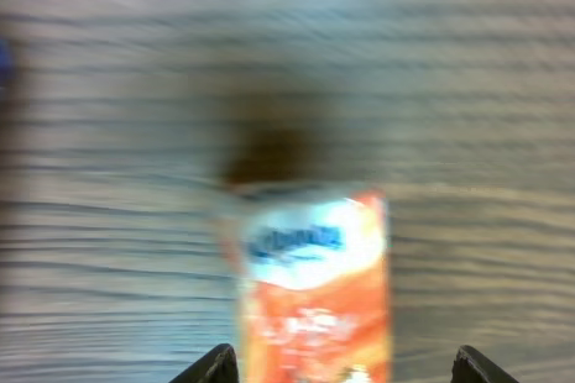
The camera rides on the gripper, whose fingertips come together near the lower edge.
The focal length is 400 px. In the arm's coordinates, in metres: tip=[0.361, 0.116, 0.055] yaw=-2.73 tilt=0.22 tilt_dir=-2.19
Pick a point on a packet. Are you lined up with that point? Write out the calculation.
Packet: pixel (303, 230)
Spot straight below the gripper: (322, 298)
Offset right in the picture: about -0.005 m
Offset up in the picture: about 0.021 m
Picture right, in the arm's axes = (cos(yaw), sin(yaw)) = (cos(-2.73), sin(-2.73)) = (-0.916, -0.400)
Picture up, in the arm's axes = (-sin(yaw), cos(yaw)) = (0.400, -0.916)
Move = offset right * picture right + offset up * picture up = -0.005 * (-0.916, -0.400) + 0.021 * (0.400, -0.916) = (0.013, -0.017) m
New position = tip + move = (0.361, 0.116) + (0.013, -0.017) = (0.374, 0.099) m
Length of the move = sqrt(0.013^2 + (-0.017)^2) = 0.021 m
Lined up (within 0.02 m)? 0.021 >= 0.02, so no
